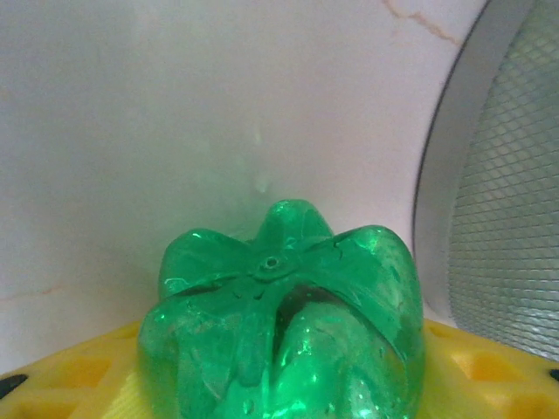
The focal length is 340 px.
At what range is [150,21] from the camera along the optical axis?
6.8 centimetres

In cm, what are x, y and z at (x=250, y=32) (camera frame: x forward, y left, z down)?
(7.9, 0.7, -4.1)

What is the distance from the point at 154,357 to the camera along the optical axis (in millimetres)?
68

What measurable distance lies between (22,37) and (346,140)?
81 mm

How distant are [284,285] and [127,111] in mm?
49

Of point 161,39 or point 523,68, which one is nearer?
point 161,39

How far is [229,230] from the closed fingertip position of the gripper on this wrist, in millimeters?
33

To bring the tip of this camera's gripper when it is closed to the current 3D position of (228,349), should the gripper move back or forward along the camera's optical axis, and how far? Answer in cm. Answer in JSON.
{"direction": "back", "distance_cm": 3.2}

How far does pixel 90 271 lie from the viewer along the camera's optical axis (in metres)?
0.080

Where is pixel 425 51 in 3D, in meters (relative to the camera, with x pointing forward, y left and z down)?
(0.109, -0.047, -0.050)

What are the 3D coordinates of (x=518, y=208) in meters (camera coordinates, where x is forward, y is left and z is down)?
(0.102, -0.071, 0.000)

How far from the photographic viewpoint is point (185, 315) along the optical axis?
6.6 cm

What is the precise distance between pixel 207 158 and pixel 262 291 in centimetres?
3.7

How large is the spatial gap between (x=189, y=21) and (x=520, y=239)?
10.9 cm

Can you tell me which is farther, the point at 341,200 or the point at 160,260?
the point at 341,200

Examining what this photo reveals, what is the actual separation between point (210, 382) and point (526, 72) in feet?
0.387

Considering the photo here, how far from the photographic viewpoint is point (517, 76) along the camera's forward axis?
4.03 inches

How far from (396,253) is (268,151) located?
42 mm

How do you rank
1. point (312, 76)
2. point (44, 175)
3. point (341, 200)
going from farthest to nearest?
1. point (341, 200)
2. point (312, 76)
3. point (44, 175)

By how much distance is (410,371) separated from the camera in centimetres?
6.9

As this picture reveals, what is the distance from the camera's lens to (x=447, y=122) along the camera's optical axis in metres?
0.119

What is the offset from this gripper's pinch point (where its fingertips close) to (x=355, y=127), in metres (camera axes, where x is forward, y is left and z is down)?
(0.012, -0.022, -0.060)

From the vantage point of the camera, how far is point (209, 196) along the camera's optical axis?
8.9 cm

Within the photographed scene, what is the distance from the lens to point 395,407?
0.209 feet

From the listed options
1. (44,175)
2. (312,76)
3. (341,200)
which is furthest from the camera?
(341,200)

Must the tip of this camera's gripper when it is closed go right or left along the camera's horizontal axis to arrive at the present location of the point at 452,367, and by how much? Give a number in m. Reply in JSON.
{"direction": "right", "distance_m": 0.031}

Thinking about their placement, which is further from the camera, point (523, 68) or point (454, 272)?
point (454, 272)
